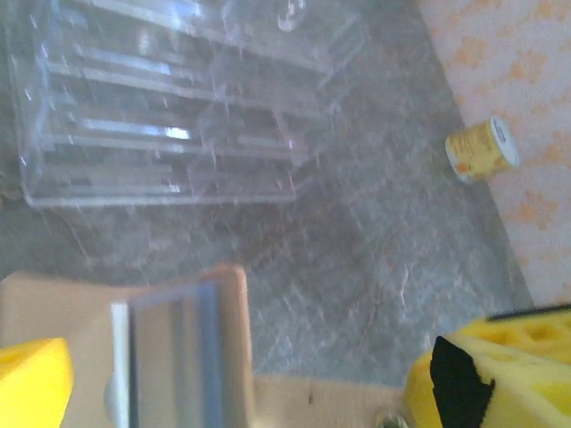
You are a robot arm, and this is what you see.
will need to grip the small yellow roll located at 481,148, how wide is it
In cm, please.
9.5 cm
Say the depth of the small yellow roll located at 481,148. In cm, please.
53.0 cm
